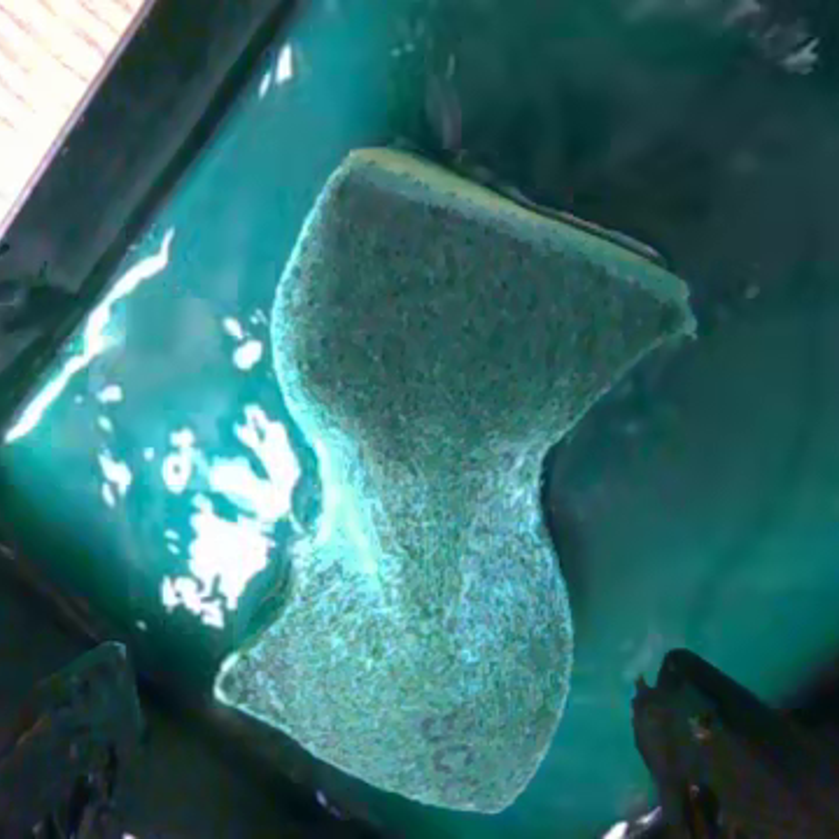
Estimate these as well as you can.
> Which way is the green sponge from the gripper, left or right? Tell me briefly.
I'm going with right.
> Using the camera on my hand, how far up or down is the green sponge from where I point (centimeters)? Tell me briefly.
Roughly 3.3 cm up.
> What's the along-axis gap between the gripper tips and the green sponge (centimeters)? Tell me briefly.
About 5.0 cm, forward only.
